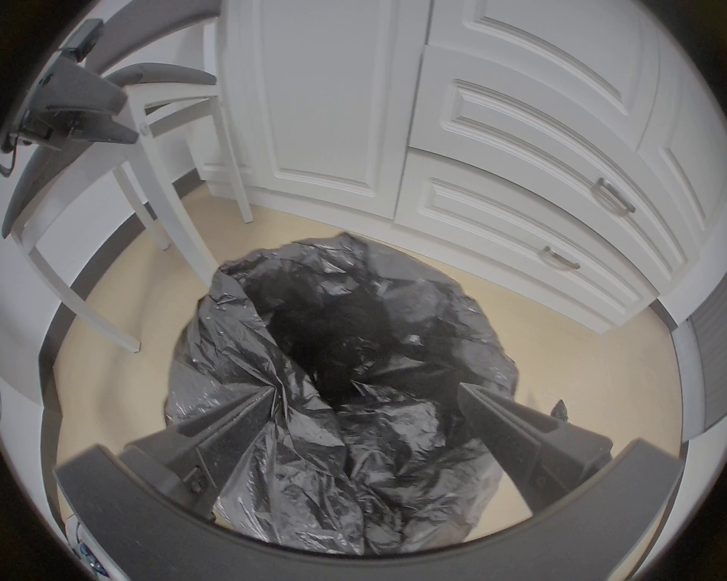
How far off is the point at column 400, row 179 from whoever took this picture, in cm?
37.1 cm.

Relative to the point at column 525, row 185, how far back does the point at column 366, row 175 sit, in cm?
13.1 cm.

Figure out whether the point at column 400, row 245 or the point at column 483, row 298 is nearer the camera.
The point at column 483, row 298.

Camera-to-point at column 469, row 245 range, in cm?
42.0 cm.

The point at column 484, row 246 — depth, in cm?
40.2 cm.

